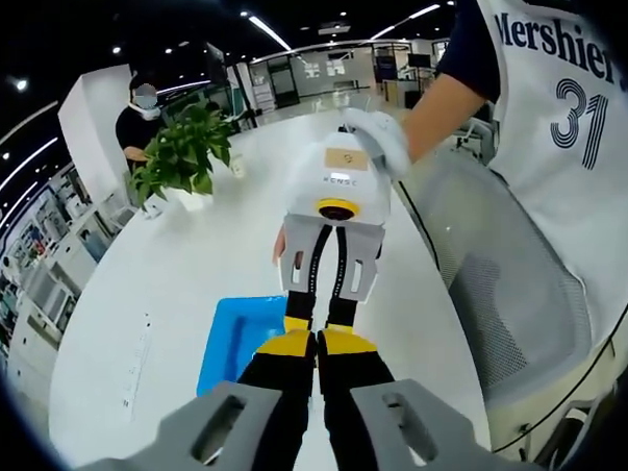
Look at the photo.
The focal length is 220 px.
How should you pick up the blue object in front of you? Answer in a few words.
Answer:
Grip it by its rim
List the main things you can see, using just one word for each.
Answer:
table, tray, plant, gripper, person, chair
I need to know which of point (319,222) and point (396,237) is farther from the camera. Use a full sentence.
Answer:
Of point (319,222) and point (396,237), the camera is farther from point (396,237).
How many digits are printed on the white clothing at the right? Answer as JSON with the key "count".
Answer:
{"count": 2}
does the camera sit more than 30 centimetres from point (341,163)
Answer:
no
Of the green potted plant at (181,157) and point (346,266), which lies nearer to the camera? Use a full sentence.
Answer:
When the green potted plant at (181,157) and point (346,266) are compared by distance to the camera, the closer is point (346,266).
